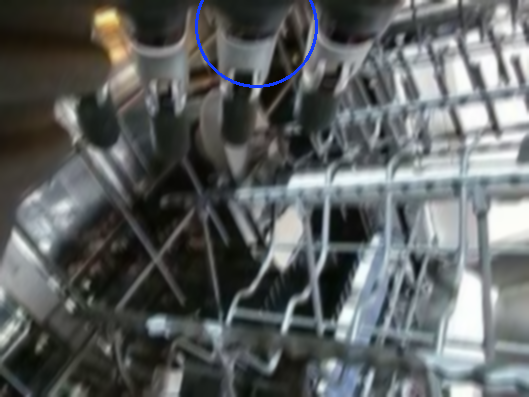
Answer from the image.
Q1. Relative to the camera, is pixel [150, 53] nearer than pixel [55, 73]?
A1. nope

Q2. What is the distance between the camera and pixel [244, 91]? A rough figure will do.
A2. 8 inches

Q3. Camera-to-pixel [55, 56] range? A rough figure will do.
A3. 2 inches

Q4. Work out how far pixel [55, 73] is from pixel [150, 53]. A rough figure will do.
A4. 4 inches

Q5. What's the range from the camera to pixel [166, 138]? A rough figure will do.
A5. 8 inches

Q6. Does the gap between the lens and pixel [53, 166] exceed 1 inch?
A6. yep

